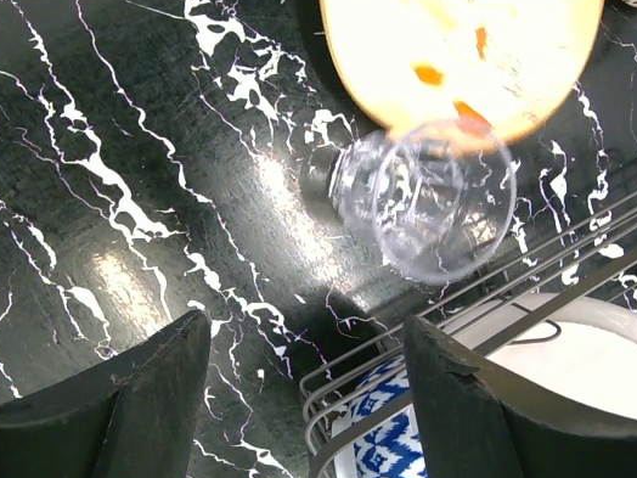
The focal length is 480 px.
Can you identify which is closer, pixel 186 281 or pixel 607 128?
pixel 186 281

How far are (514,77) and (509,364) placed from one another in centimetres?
19.0

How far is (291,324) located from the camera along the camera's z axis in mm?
327

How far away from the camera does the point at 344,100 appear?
0.31 metres

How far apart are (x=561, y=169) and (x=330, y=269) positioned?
20.0 centimetres

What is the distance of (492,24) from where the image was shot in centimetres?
31.4

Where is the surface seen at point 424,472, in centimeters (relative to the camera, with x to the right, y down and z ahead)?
(5.3, 11.6, 23.0)

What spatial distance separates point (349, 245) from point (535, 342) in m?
0.14

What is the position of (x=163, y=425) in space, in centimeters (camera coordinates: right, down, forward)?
(-3.4, 4.1, 10.1)

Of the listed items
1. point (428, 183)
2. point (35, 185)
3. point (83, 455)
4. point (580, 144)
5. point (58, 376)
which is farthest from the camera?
point (580, 144)

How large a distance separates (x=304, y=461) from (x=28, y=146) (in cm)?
28.2

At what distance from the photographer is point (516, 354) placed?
0.991ft

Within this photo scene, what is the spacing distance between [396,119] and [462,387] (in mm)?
235

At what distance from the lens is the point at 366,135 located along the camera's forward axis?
0.32m

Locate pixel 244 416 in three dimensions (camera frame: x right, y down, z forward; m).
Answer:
(-0.052, 0.126, 0.330)

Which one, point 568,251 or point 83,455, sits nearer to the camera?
point 83,455

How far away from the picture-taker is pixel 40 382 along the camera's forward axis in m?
0.28

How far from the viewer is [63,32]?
0.25m

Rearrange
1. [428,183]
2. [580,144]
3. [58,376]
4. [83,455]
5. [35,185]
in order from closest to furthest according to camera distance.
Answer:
1. [83,455]
2. [35,185]
3. [58,376]
4. [428,183]
5. [580,144]

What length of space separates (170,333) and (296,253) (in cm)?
20.1

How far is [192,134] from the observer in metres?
0.28

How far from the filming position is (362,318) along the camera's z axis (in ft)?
1.13

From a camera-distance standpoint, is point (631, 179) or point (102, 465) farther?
point (631, 179)
